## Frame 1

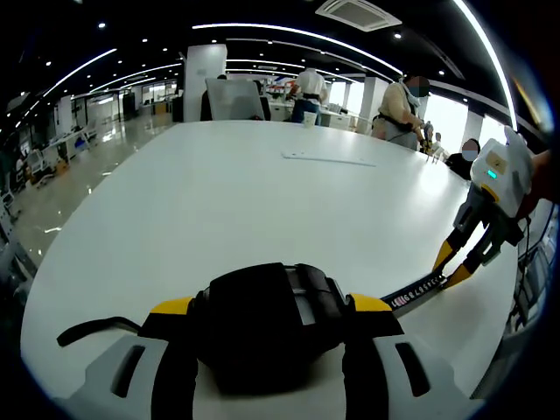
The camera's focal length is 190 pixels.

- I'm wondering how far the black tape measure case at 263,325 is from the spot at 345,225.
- 22.3 cm
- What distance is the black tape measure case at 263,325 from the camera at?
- 6.2 cm
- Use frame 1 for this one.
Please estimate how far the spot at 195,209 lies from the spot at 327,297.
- 22.5 cm
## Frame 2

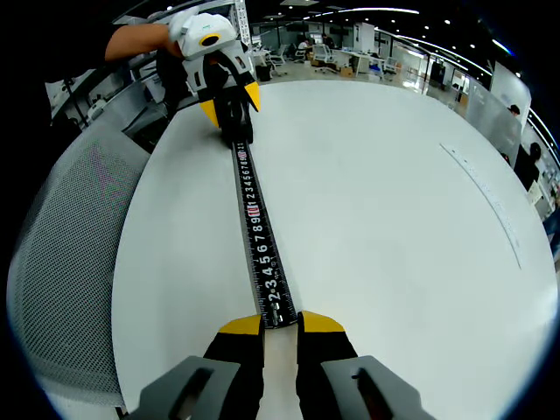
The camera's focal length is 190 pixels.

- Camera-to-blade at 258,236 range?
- 15.5 cm
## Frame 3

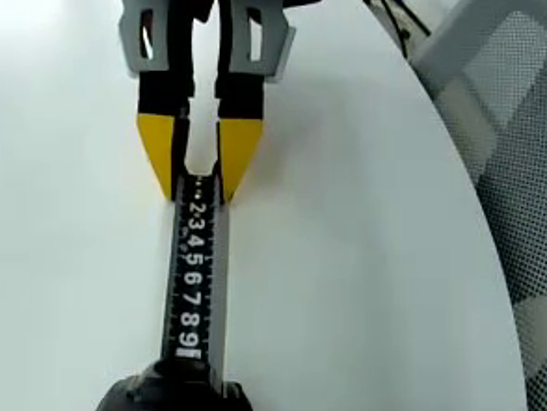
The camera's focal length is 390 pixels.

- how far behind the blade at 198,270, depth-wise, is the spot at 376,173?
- 7.7 cm
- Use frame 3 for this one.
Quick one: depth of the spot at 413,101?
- 33.6 cm
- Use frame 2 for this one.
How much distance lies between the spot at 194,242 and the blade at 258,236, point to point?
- 6.7 cm
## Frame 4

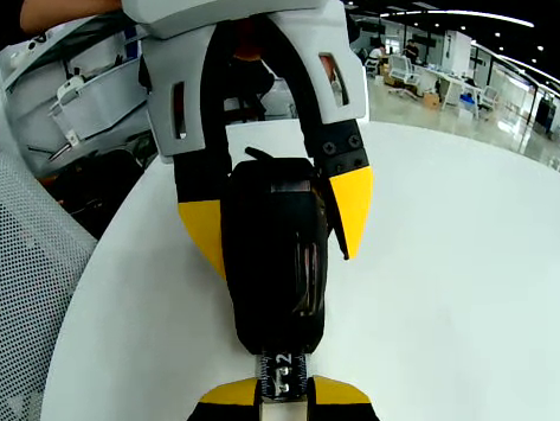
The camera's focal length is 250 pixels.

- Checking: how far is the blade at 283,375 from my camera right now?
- 10.4 cm
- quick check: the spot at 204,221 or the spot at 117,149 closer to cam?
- the spot at 204,221
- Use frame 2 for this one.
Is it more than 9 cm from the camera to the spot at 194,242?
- yes
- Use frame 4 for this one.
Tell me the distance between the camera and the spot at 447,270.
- 15.5 cm
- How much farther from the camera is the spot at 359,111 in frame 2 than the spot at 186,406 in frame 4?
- 18.4 cm
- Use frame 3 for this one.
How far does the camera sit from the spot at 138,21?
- 17.5 cm
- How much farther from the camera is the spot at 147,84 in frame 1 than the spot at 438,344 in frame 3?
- 325.7 cm
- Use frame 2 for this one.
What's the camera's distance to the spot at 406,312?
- 11.2 cm
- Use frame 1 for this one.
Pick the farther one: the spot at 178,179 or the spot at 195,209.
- the spot at 178,179
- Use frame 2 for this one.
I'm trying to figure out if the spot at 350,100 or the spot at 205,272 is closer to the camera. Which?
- the spot at 205,272
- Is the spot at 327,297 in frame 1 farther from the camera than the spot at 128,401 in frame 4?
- no
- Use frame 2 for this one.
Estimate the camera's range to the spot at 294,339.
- 11.4 cm
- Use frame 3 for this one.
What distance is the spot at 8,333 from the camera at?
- 15.3 cm
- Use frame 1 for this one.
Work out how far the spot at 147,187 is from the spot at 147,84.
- 611.7 cm
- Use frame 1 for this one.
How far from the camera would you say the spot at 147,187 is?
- 28.0 cm
